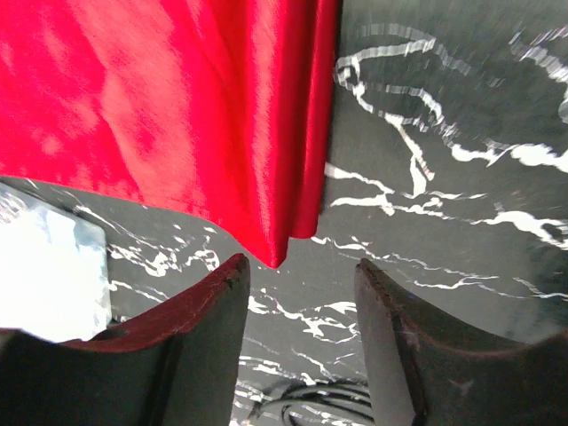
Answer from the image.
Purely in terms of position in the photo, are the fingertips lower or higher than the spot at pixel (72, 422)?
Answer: The fingertips are higher in the photo.
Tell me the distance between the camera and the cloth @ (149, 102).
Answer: The distance between the camera and the cloth @ (149, 102) comes out to 7.3 inches.
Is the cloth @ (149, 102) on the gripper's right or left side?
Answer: The cloth @ (149, 102) is positioned to the gripper's left.
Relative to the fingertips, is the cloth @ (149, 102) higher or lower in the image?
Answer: The cloth @ (149, 102) is higher in the image.
